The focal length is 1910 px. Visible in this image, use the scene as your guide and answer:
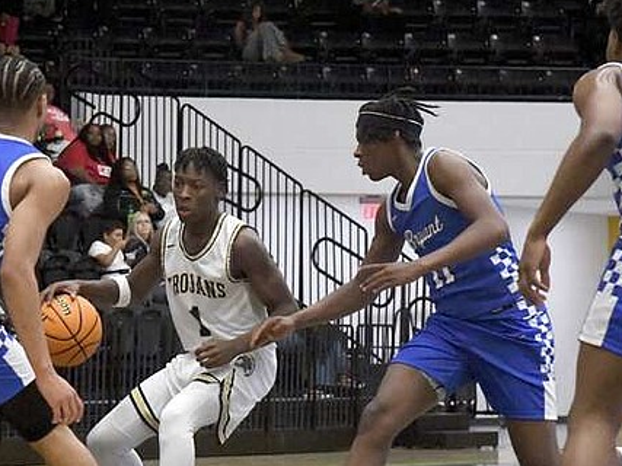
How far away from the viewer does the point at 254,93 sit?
78.1ft

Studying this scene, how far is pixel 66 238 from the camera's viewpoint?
18457mm

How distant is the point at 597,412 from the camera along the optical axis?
5.34 meters

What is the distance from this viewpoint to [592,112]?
5398 mm

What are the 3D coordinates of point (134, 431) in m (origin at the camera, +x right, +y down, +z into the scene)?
(-0.71, 0.81, 7.71)

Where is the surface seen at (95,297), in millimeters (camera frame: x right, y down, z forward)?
(-902, 271, 7964)

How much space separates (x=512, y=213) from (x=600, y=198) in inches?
54.3

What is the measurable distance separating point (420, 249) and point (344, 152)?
55.5ft

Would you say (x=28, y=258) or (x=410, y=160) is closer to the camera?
(x=28, y=258)

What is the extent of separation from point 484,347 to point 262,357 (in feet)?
3.81

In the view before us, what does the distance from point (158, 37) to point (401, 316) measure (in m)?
6.29

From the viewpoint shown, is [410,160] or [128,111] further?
[128,111]

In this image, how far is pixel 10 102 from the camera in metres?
6.48

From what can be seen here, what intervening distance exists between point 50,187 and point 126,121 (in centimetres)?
1605

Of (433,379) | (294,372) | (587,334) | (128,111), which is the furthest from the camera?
(128,111)

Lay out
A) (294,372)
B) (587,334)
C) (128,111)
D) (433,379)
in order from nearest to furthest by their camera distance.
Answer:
(587,334) < (433,379) < (294,372) < (128,111)

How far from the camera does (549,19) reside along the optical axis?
2594 cm

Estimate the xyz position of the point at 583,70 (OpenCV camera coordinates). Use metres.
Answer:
(3.59, -2.14, 25.34)

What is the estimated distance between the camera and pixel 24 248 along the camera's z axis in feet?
20.1

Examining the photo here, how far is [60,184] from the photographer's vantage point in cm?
626

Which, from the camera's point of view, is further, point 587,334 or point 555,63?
point 555,63

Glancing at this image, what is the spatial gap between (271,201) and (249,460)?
7537 millimetres

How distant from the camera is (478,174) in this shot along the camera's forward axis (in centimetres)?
724
